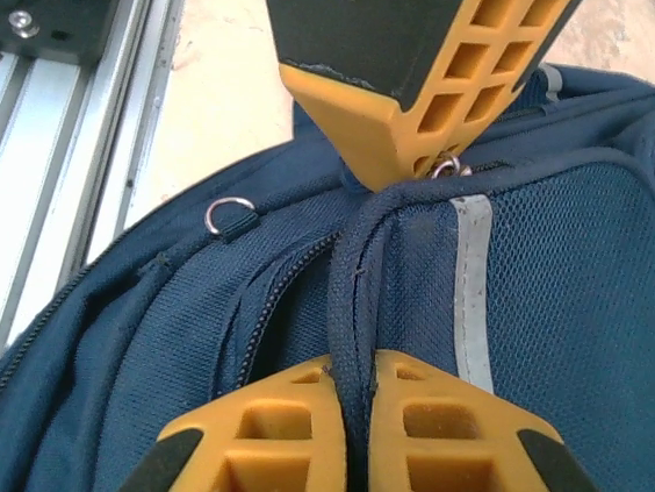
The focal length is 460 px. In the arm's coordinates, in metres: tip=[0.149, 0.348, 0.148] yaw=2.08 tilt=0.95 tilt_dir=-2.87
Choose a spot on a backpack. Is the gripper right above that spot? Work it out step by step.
Backpack: pixel (558, 277)
Spot straight below the gripper: (278, 411)
Error right in the image ≈ 0.049 m
Error up in the image ≈ 0.026 m
Image right, in the arm's axes = (cos(yaw), sin(yaw)) = (cos(2.08), sin(2.08)) = (-0.487, 0.873)
Image up, in the arm's axes = (-sin(yaw), cos(yaw)) = (-0.873, -0.487)
Move = error right × image right + error up × image up = 0.049 × (-0.487, 0.873) + 0.026 × (-0.873, -0.487) = (-0.047, 0.030) m
Goal = tip + move = (0.149, 0.348) + (-0.047, 0.030) = (0.102, 0.378) m
Length of the move = √((-0.047)² + 0.030²) = 0.056 m
Lined up (within 0.02 m)? 0.056 ≥ 0.02, so no
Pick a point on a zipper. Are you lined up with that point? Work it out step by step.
Zipper: pixel (279, 289)
Spot straight below the gripper: (278, 411)
Error right in the image ≈ -0.019 m
Error up in the image ≈ 0.022 m
Image right, in the arm's axes = (cos(yaw), sin(yaw)) = (cos(2.08), sin(2.08)) = (-0.487, 0.873)
Image up, in the arm's axes = (-sin(yaw), cos(yaw)) = (-0.873, -0.487)
Move = error right × image right + error up × image up = -0.019 × (-0.487, 0.873) + 0.022 × (-0.873, -0.487) = (-0.010, -0.027) m
Goal = tip + move = (0.149, 0.348) + (-0.010, -0.027) = (0.139, 0.321) m
Length of the move = √((-0.010)² + (-0.027)²) = 0.029 m
Lined up (within 0.02 m)? 0.029 ≥ 0.02, so no
